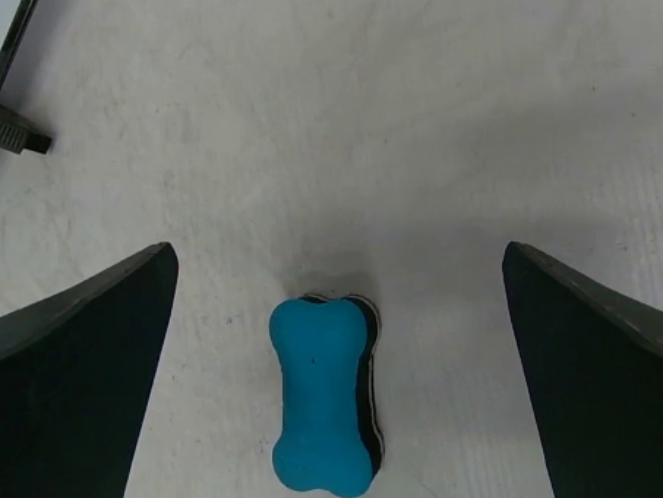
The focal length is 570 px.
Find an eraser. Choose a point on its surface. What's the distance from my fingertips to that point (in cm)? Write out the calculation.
Where the fingertips would meet: pixel (337, 261), depth ~ 14.9 cm
Eraser: pixel (324, 413), depth ~ 20.7 cm
Forward = object depth - fingertip depth = 20.7 - 14.9 = 5.8 cm
Right of the fingertips ~ -0.5 cm
Down from the fingertips ~ 6.2 cm
Total distance = sqrt(forward**2 + right**2 + down**2) = sqrt(5.8**2 + (-0.5)**2 + 6.2**2) = 8.5 cm
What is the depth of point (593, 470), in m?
0.099
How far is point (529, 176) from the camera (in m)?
0.208
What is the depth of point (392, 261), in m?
0.223
